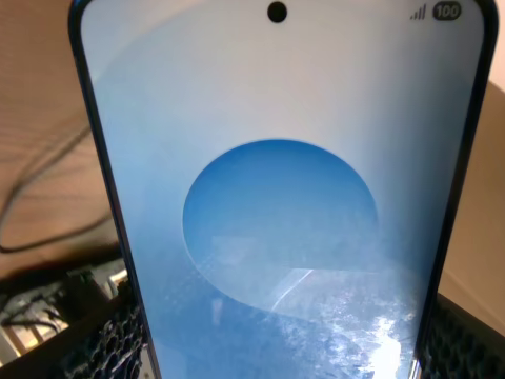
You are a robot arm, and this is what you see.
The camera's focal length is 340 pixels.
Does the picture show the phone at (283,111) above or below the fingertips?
above

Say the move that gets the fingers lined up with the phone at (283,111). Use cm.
0.1cm to the right, 5.6cm up

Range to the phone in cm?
around 6.8cm

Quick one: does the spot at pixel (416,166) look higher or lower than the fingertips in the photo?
higher

